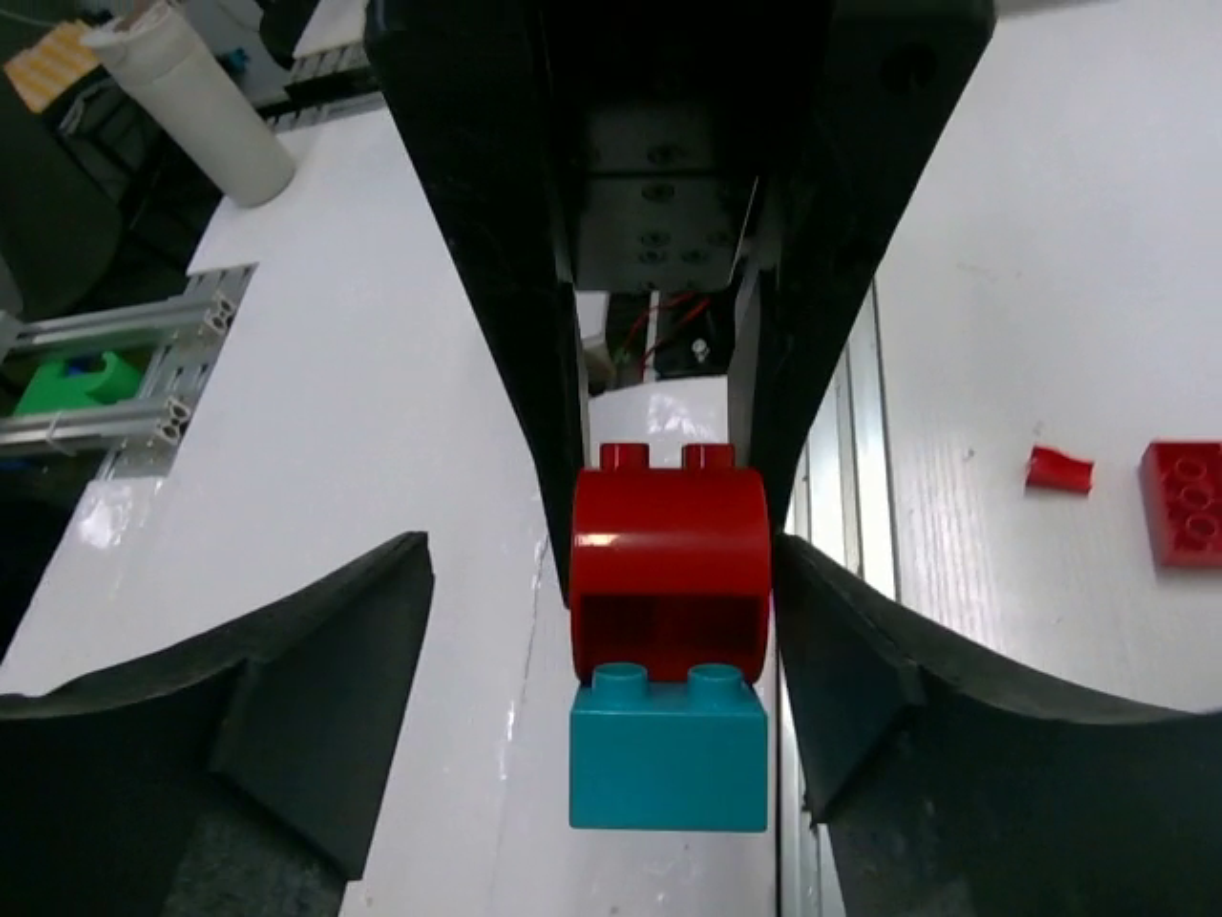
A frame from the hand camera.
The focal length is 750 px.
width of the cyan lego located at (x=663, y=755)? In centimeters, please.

3.1cm.

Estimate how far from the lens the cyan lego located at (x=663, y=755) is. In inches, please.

4.7in.

